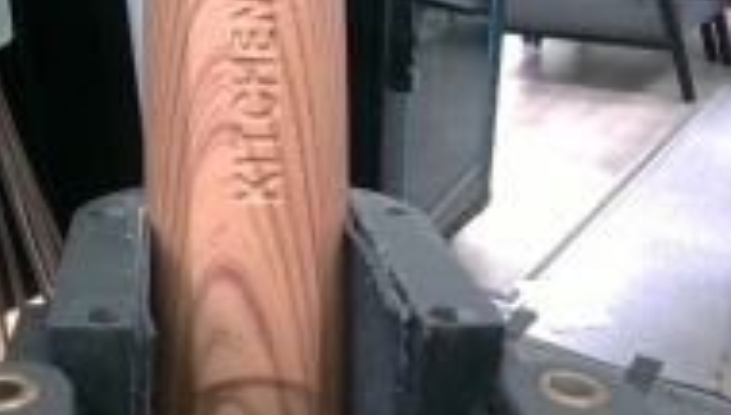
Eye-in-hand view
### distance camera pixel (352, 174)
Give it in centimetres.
Around 165.3 centimetres.

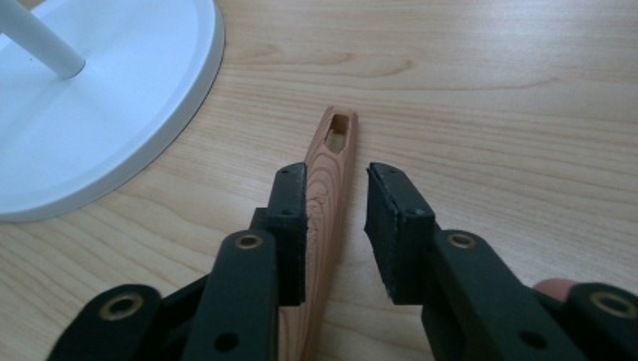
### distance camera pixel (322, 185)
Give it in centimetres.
Around 12.2 centimetres.

